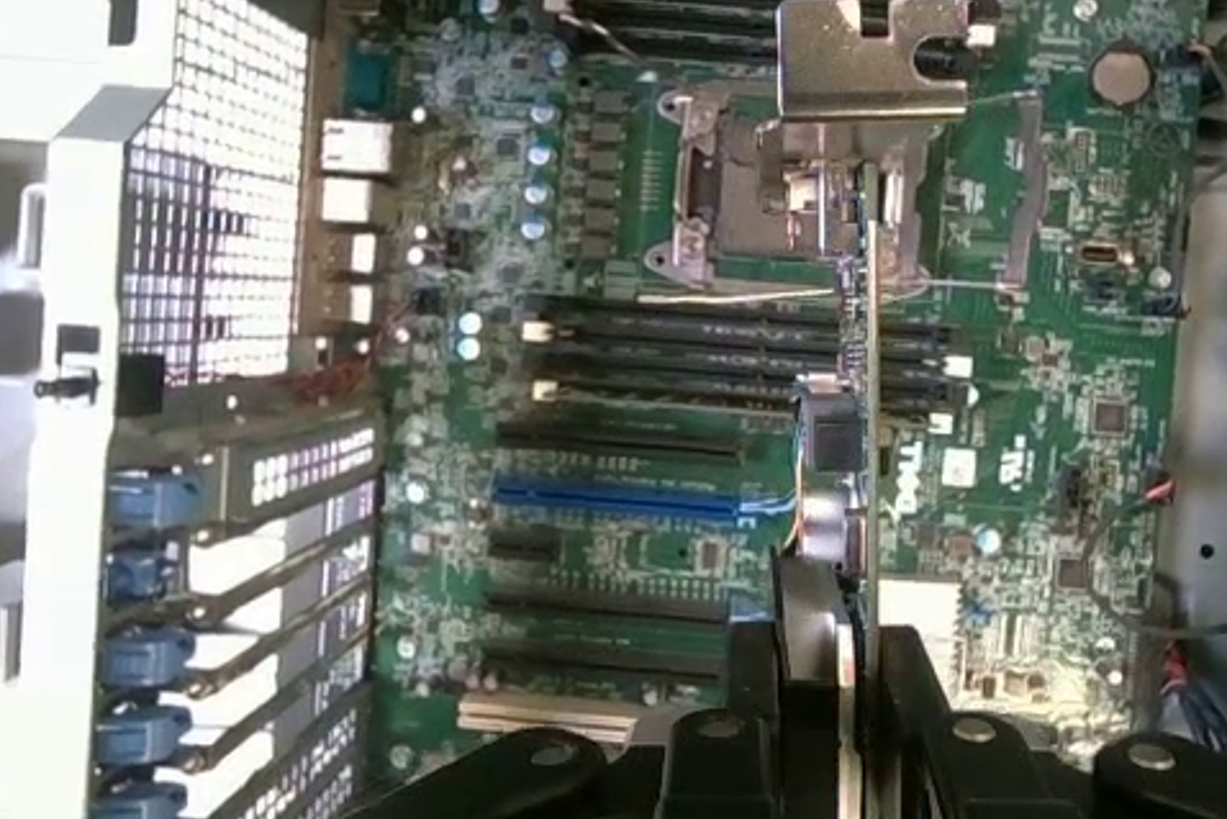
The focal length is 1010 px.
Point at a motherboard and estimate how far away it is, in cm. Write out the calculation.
Location: (609, 314)
Opposite edges: (367, 348), (1172, 376)
Apparent size = sqrt((1172 - 367)**2 + (376 - 348)**2) = 805 px
Actual size ~ 29.0 cm
Distance from the camera = focal length * actual size / apparent size = 1010 * 29.0 / 805 = 36.4 cm
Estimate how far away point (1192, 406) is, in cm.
37.2
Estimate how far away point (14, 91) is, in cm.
39.1
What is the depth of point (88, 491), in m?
0.221
